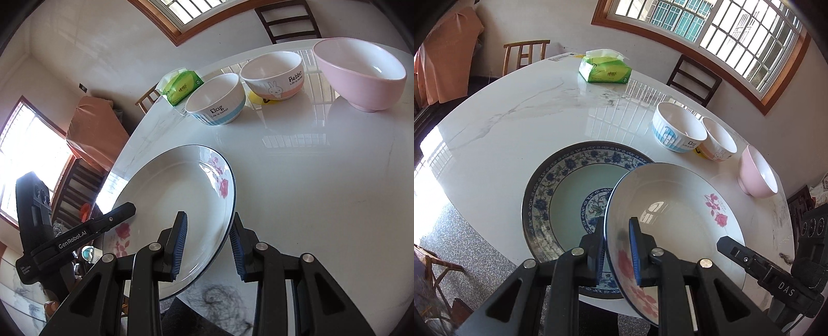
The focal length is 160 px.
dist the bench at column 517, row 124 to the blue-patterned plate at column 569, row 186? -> 16.6 cm.
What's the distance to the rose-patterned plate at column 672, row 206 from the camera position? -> 16.4 cm.
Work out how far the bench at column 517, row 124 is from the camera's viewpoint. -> 23.0 cm.
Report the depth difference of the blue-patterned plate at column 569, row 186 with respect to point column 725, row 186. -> -11.4 cm.
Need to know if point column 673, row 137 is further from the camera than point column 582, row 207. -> Yep.
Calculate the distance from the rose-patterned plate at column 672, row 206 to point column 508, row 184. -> 20.6 cm.
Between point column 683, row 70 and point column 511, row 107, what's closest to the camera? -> Point column 511, row 107.
